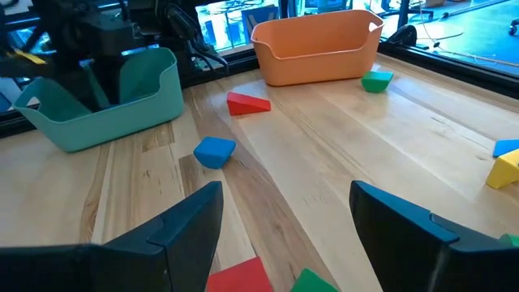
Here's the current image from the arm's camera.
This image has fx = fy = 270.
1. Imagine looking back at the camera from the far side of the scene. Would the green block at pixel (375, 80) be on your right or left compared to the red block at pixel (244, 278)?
Left
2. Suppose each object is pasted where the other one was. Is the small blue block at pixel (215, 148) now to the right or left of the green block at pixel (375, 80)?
Right
